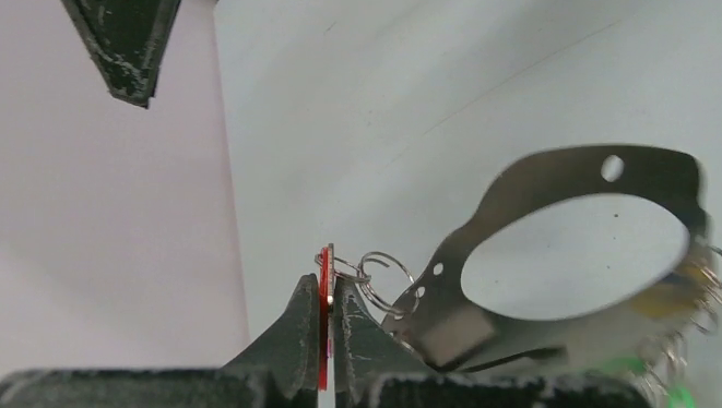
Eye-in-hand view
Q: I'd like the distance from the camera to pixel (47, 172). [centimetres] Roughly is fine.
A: 62 cm
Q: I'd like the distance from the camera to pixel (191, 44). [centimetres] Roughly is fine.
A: 83 cm
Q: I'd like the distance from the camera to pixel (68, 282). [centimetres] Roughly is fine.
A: 60 cm
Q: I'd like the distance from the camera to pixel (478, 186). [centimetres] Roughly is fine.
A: 41 cm
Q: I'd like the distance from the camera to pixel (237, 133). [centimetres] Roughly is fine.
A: 78 cm
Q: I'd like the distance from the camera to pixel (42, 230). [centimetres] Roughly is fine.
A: 60 cm
